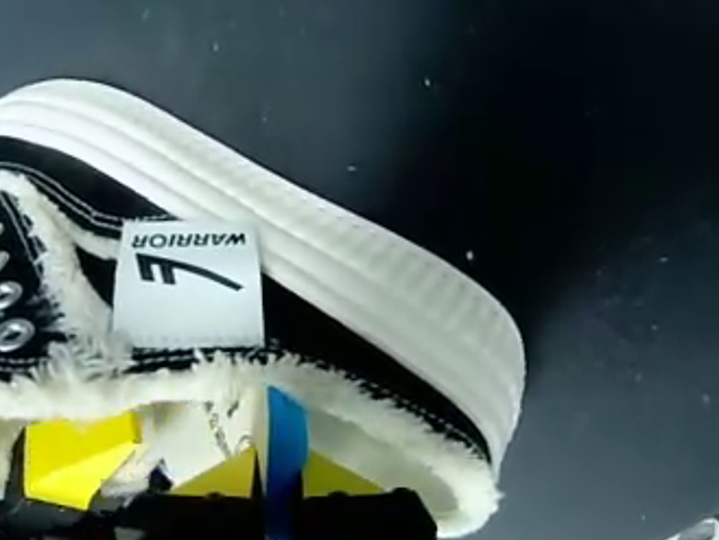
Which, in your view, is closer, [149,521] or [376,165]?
[149,521]

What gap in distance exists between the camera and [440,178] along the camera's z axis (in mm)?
116

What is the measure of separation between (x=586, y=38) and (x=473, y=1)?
0.086ft

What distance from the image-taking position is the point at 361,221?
0.13 m

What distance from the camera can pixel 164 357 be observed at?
3.40 inches

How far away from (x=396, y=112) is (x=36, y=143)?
11.9 cm

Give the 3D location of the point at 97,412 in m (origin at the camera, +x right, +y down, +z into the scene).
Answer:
(-0.051, 0.029, 0.077)

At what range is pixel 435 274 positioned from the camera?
0.387ft

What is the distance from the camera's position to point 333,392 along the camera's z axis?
0.09 meters

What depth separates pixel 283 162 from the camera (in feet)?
0.44

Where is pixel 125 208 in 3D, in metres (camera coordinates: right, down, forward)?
(-0.064, -0.017, 0.114)

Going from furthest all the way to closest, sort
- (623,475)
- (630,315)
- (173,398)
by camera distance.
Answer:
(623,475) > (630,315) > (173,398)

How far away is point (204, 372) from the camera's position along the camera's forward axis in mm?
87

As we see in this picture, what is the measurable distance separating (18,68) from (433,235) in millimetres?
199

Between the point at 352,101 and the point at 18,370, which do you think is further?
the point at 352,101

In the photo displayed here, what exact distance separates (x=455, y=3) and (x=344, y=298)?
7.3 cm

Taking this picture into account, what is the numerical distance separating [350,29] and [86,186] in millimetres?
88

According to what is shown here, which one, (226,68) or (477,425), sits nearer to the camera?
(477,425)

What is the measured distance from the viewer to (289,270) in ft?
0.35

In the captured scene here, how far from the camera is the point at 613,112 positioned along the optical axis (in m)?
0.09

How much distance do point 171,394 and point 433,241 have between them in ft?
0.26

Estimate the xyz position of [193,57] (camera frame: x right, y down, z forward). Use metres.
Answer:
(-0.048, -0.065, 0.123)

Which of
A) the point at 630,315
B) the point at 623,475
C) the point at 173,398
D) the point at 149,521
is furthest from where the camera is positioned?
the point at 623,475
